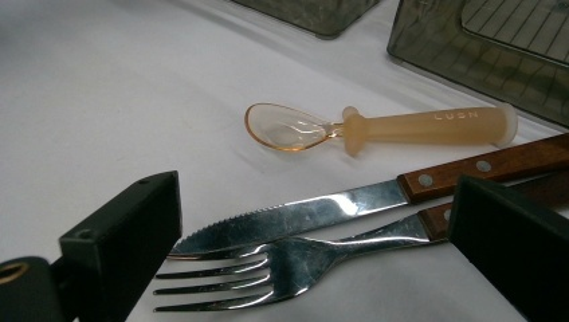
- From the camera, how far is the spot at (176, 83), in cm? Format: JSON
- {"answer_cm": 18.9}
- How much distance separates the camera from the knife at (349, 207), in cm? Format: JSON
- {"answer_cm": 12.8}
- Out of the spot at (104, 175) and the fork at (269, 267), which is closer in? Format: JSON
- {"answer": "fork at (269, 267)"}
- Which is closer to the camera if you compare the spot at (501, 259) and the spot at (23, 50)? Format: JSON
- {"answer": "spot at (501, 259)"}
